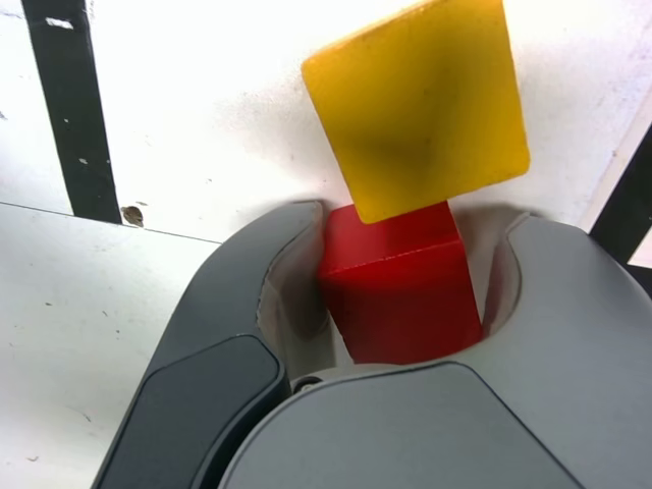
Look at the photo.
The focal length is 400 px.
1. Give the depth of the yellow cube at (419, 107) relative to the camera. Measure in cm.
8 cm
